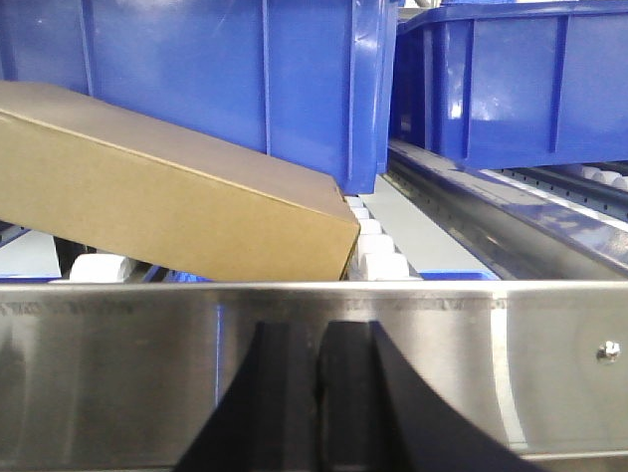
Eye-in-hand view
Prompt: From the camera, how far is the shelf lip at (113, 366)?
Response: Somewhere near 187 mm.

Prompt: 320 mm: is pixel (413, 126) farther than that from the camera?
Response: yes

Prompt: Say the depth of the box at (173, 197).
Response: 249 mm from the camera.

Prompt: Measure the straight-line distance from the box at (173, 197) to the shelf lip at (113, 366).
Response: That's roughly 92 mm.

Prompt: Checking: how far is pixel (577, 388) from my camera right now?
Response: 195 mm or so.

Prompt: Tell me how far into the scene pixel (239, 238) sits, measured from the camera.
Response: It's about 251 mm away.

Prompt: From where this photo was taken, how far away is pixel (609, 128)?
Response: Roughly 568 mm from the viewpoint.

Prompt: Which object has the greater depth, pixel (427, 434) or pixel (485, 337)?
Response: Pixel (485, 337) is deeper.

